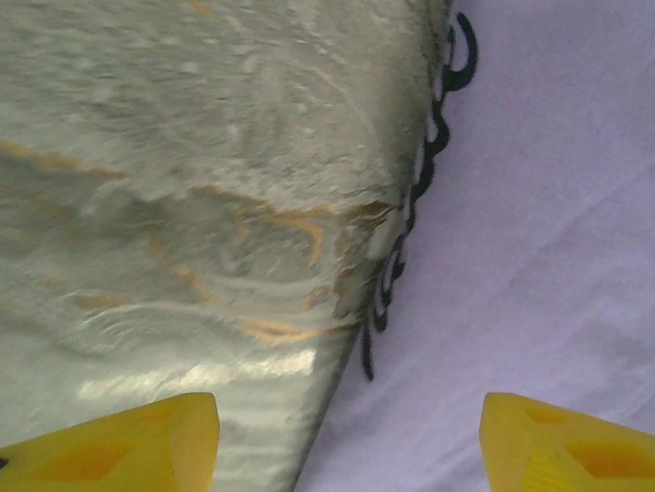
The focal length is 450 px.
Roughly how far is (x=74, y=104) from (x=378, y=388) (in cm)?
12.5

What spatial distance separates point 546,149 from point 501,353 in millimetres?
75

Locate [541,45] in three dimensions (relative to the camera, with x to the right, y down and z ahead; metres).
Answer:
(0.065, -0.060, 0.133)

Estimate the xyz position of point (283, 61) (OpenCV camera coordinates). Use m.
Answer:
(-0.012, -0.051, 0.126)

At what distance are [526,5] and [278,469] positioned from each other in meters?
0.174

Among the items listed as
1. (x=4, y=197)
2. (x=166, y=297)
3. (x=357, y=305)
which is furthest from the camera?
(x=357, y=305)

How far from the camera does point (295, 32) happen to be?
0.125 metres

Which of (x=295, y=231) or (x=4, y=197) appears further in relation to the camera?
(x=295, y=231)

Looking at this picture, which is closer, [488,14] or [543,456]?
[543,456]

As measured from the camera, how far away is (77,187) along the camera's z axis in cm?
11.8

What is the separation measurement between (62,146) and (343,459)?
13.8 centimetres

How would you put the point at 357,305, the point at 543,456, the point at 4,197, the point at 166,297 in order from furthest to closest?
the point at 357,305 > the point at 166,297 > the point at 4,197 > the point at 543,456

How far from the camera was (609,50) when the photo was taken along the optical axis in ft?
0.462

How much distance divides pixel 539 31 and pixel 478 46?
21mm

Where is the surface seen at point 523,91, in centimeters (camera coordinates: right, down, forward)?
(6.0, -4.7, 13.6)

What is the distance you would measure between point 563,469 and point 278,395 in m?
0.111

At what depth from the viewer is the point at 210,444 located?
0.090m

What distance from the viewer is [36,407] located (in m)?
0.130

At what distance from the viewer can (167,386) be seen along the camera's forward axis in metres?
0.142

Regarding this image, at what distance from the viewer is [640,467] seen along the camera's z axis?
0.064m

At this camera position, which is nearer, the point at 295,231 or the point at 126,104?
the point at 126,104

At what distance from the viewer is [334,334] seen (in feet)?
0.516

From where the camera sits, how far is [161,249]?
0.130 m
